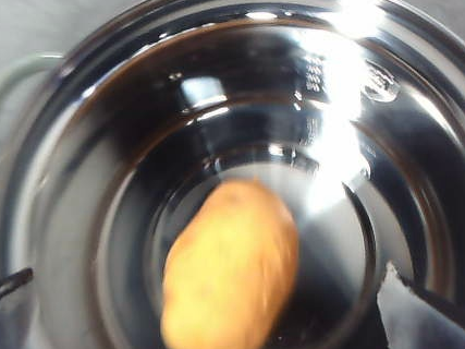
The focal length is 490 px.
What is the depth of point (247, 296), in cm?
22.1
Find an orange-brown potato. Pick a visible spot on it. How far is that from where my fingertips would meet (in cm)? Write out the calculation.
Where the fingertips would meet: pixel (209, 281), depth ≈ 13.4 cm
Orange-brown potato: pixel (229, 271), depth ≈ 22.5 cm
Ahead = object depth − fingertip depth = 22.5 − 13.4 = 9.1 cm
Right of the fingertips ≈ 0.9 cm
Down from the fingertips ≈ 1.3 cm
Straight-line distance = √(ahead² + right² + down²) = √(9.1² + 0.9² + 1.3²) = 9.2 cm
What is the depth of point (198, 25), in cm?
24.1
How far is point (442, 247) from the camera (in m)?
0.228
